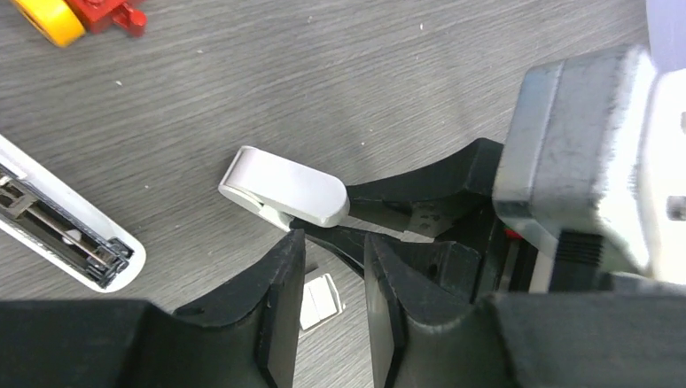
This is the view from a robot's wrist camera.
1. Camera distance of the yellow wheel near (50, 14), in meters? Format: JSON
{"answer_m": 0.153}
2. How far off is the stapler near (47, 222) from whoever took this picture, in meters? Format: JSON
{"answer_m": 0.157}
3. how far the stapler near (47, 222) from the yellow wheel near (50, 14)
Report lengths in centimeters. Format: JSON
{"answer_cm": 8.5}
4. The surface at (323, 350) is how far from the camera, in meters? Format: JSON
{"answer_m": 0.257}
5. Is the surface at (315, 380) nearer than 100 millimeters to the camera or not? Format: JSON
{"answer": false}
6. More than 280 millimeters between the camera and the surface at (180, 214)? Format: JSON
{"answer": false}
